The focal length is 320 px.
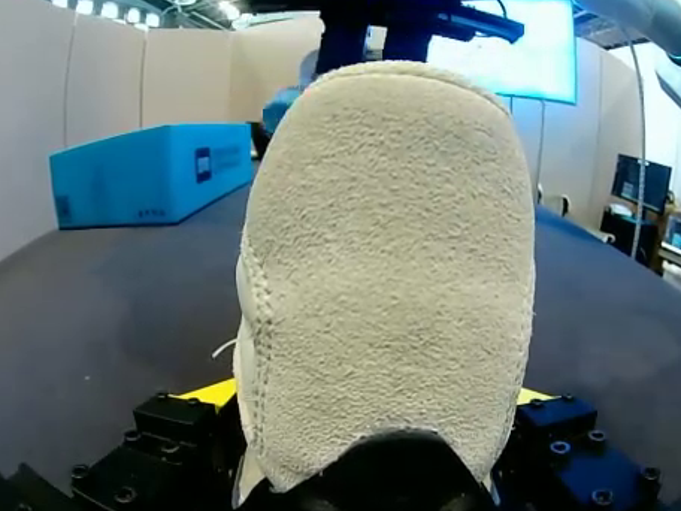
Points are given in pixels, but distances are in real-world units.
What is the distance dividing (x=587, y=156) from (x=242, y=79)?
113.30 inches

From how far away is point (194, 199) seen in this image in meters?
0.46

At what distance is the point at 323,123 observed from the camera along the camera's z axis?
0.06 m

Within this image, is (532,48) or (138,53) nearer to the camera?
(532,48)

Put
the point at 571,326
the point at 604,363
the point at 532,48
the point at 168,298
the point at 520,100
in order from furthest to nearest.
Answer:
the point at 520,100 → the point at 532,48 → the point at 168,298 → the point at 571,326 → the point at 604,363

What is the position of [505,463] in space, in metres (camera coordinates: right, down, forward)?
(0.042, 0.055, 0.062)

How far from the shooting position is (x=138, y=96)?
6.170ft

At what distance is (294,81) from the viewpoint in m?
2.26

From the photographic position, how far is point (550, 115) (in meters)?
1.70

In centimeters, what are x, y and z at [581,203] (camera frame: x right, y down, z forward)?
(184.8, -41.2, 189.8)

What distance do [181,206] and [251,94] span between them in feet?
7.87

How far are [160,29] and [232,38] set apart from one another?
0.68 metres

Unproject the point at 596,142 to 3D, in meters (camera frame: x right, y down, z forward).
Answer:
(1.941, -0.890, 1.719)

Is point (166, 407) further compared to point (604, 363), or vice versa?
point (604, 363)

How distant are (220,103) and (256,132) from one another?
2.984 ft

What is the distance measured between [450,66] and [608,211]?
1611 mm

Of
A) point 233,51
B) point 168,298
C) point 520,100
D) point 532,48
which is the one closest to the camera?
point 168,298

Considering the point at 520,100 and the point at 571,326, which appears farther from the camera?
the point at 520,100

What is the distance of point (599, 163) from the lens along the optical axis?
1.77 m

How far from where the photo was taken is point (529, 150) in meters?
1.81

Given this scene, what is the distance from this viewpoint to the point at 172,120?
2171 millimetres

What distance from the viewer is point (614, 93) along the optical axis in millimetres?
1537

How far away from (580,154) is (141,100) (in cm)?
340.5
